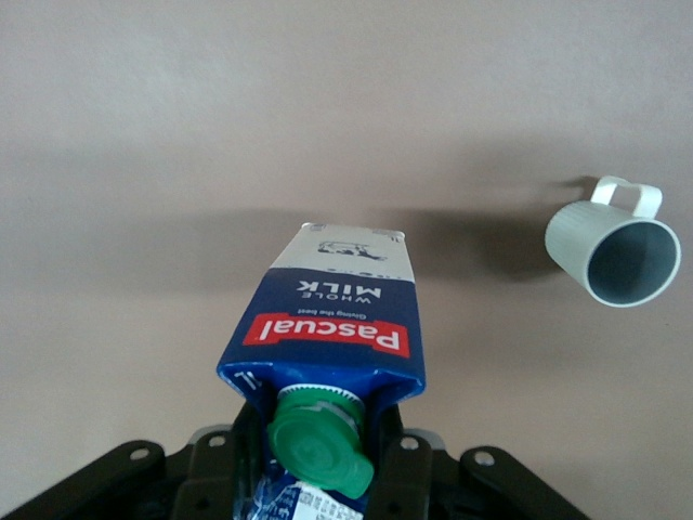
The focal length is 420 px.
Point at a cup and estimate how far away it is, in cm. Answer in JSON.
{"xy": [619, 254], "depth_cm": 42.8}
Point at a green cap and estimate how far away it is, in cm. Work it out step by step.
Position in the image: (314, 430)
Endpoints: (274, 419), (361, 449)
Span in pixels = sqrt((361 - 274)**2 + (449 - 419)**2) = 92 px
Physical span ~ 2.7 cm
Depth = focal length * physical span / span in pixels = 420 * 2.7 / 92 = 12.3 cm
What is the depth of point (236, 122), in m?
0.430
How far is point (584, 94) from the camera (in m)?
0.407
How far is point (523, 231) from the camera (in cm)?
45.6
